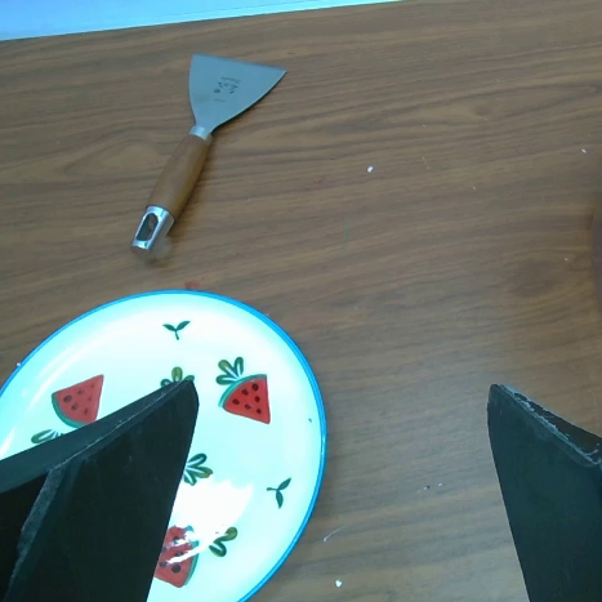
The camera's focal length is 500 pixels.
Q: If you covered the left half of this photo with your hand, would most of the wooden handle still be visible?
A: No.
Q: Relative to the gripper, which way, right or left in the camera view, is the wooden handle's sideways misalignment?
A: Left.
